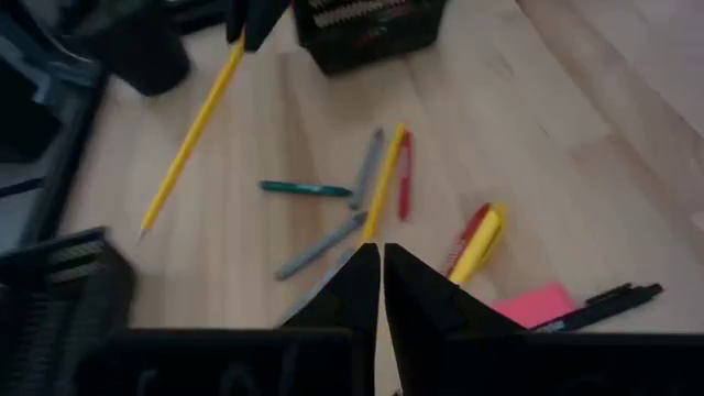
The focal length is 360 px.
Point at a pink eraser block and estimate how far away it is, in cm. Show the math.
Pixel: (546, 303)
Edge pixels: (529, 293), (539, 323)
Apparent size = √((539 - 529)² + (323 - 293)²) = 32 px
Actual size ≈ 1.9 cm
Distance from the camera = focal length · actual size / apparent size = 360 · 1.9 / 32 = 21.4 cm
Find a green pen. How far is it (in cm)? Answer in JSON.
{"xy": [270, 186], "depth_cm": 32.4}
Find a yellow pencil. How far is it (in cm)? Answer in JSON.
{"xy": [392, 154], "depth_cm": 31.2}
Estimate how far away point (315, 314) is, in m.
0.064
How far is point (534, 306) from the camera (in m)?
0.225
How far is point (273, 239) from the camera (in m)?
0.300
